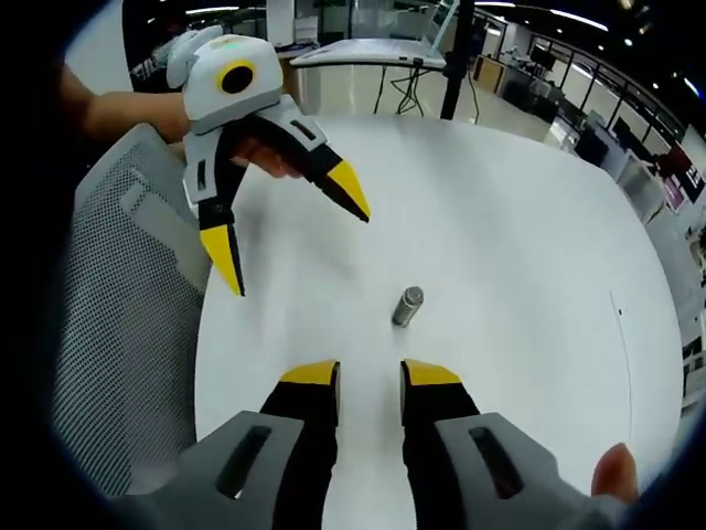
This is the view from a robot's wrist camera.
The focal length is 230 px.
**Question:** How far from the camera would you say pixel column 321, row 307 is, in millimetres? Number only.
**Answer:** 205

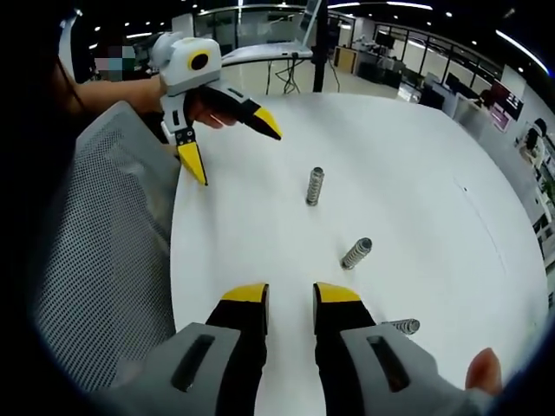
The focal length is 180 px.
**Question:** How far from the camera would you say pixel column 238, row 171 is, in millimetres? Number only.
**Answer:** 285

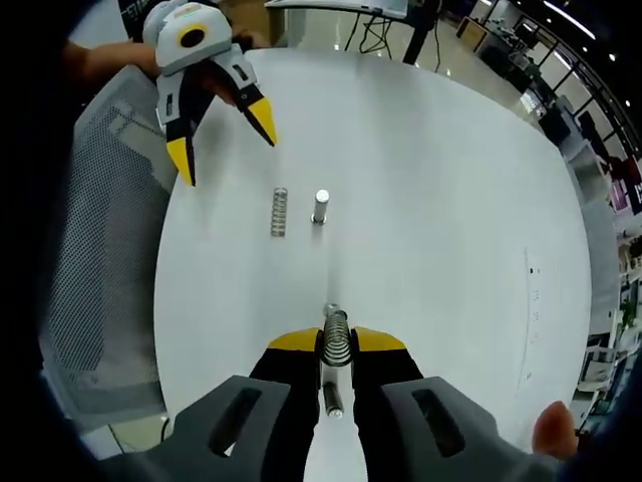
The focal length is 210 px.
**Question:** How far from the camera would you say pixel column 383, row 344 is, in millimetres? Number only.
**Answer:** 85

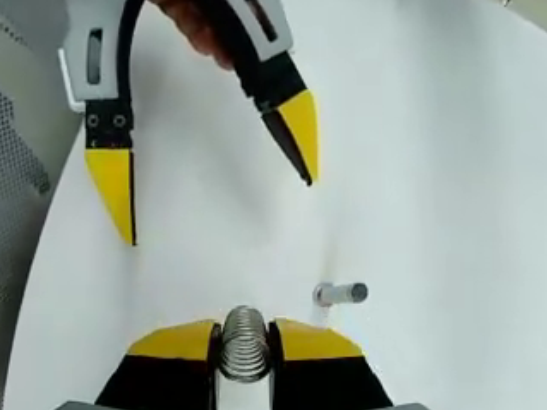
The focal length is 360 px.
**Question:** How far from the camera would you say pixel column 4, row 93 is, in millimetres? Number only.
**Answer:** 194

